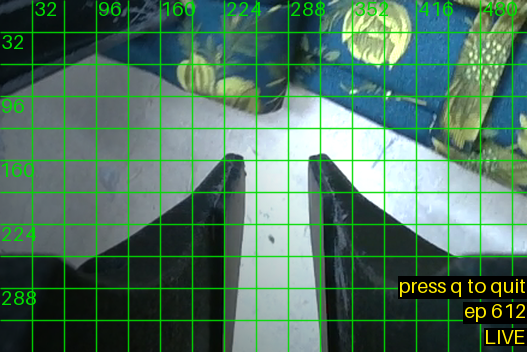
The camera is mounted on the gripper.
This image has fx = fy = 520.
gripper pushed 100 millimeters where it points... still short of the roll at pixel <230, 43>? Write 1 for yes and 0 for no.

0

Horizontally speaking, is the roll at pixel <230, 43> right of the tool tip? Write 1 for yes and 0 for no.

0

